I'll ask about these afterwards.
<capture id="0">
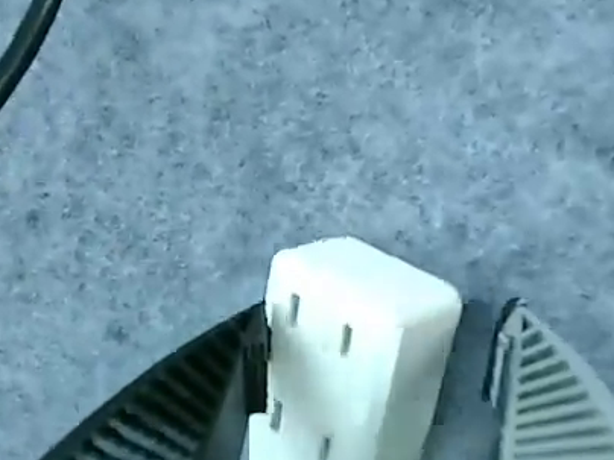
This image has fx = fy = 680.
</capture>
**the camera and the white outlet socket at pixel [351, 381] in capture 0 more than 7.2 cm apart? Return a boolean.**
True

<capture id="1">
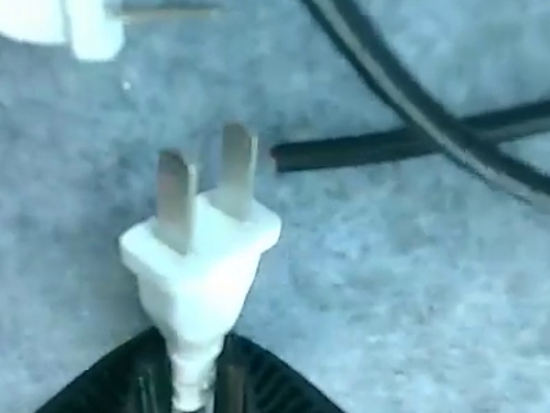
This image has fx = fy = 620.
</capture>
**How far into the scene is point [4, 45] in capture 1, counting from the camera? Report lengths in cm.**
It's roughly 9.4 cm from the lens.

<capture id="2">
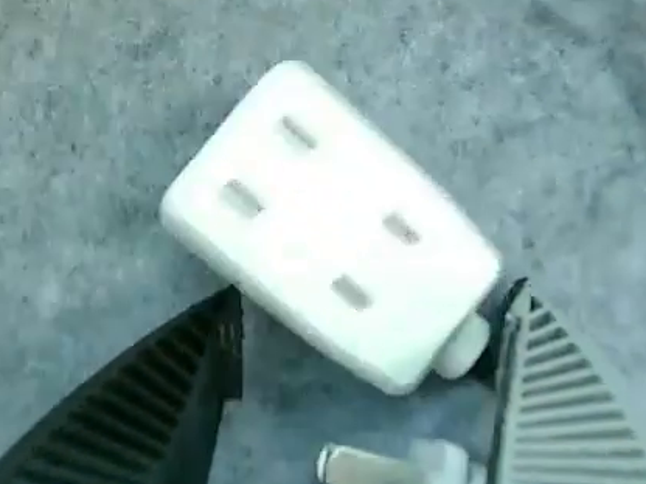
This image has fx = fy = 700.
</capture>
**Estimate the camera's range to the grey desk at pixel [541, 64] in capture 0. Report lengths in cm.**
Its depth is about 11.1 cm.

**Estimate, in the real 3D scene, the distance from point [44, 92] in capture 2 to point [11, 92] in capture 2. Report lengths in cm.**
My estimate is 0.6 cm.

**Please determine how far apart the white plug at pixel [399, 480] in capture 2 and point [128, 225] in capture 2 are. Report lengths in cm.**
About 5.8 cm apart.

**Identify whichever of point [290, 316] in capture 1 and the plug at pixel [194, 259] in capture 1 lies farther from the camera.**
I'd go with point [290, 316] in capture 1.

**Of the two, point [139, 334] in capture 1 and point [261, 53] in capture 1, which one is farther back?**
Point [139, 334] in capture 1 lies farther out.

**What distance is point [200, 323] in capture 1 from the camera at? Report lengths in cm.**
It's roughly 9.6 cm from the lens.

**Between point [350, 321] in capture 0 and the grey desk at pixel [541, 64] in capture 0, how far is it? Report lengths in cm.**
About 5.2 cm apart.

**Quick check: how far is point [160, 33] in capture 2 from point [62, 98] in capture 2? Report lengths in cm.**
Just about 2.0 cm.

